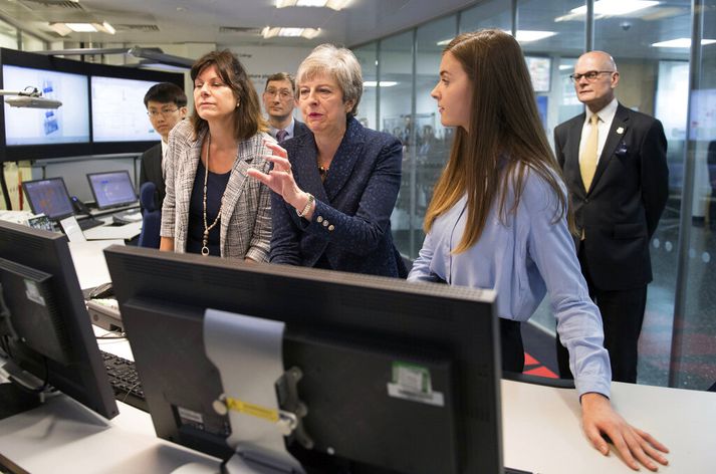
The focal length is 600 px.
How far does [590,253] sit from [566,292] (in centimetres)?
184

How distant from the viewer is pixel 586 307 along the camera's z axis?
4.06 feet

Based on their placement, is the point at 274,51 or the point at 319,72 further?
the point at 274,51

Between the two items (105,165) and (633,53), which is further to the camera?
(105,165)

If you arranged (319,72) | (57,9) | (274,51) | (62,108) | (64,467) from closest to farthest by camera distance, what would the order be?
(64,467) → (319,72) → (62,108) → (57,9) → (274,51)

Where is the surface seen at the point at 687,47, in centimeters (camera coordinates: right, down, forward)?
(183, -105, 332)

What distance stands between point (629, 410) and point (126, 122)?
564 centimetres

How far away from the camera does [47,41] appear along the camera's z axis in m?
8.75

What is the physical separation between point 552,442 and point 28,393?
116 centimetres

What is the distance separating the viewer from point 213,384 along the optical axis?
2.91 feet

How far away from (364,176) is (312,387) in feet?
3.58

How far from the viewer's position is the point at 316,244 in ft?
5.96

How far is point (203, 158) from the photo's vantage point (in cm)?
216

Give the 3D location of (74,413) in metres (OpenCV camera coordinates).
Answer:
(-0.63, 0.39, 1.32)

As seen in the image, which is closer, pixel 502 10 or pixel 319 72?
pixel 319 72

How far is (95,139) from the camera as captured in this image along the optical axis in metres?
5.41

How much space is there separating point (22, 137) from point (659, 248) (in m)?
4.34

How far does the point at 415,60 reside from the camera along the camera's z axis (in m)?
7.22

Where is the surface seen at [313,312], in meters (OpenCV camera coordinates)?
(-0.06, 0.10, 0.80)

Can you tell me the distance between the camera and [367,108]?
862 centimetres

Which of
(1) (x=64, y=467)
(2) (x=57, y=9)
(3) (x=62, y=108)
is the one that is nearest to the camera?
(1) (x=64, y=467)

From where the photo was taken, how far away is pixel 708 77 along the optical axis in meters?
3.21

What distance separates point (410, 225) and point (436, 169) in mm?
919
